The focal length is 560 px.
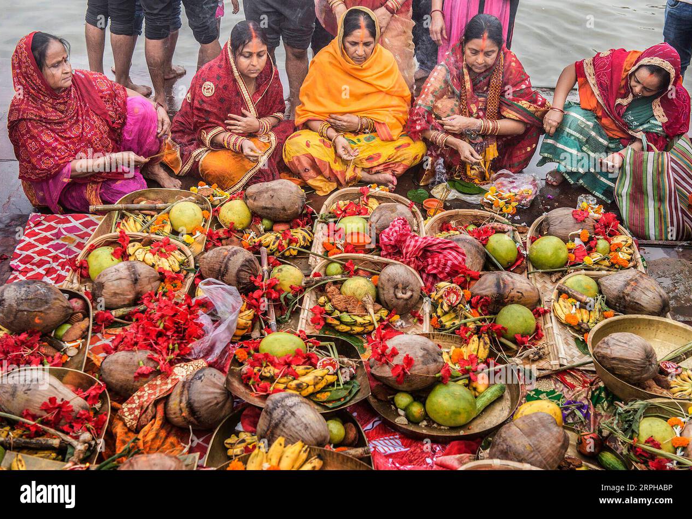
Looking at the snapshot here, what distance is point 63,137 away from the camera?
4.26 metres

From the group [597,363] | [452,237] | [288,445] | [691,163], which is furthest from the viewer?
[691,163]

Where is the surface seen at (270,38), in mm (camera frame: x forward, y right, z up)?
(5364, -713, 2103)

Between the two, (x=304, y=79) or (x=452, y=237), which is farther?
(x=304, y=79)

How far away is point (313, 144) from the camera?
16.1 feet

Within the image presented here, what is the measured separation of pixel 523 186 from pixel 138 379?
11.9ft

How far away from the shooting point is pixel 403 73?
5496 millimetres

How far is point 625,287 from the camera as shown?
361cm

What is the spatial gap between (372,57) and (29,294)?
132 inches

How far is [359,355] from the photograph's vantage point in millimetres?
3156

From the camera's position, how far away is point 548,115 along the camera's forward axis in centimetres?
522

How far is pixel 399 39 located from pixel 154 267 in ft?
10.6

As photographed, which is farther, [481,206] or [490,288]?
[481,206]

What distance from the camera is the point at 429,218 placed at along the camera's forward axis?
4.61 metres

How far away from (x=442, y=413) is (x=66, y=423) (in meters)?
1.82

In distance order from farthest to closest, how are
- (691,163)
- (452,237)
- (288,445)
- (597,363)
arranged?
(691,163), (452,237), (597,363), (288,445)

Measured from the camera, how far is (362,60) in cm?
493

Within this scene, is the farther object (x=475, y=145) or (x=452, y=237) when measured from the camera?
(x=475, y=145)

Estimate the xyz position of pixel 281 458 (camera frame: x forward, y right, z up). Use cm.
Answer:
(238, -27, -84)

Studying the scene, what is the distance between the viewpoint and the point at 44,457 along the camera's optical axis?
2538 mm

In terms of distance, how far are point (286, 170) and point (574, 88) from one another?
4.16 metres

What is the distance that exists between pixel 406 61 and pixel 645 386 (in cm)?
368

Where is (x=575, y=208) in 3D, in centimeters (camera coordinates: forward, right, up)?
(508, 206, 46)
